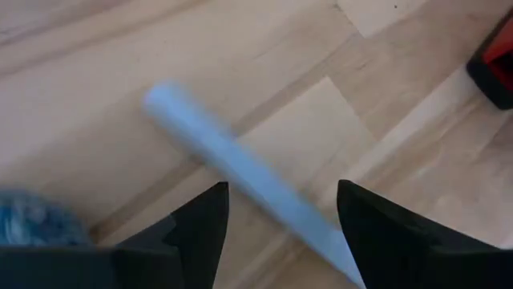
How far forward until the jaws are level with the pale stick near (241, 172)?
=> 0.8 cm.
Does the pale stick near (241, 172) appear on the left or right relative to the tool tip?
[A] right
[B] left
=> B
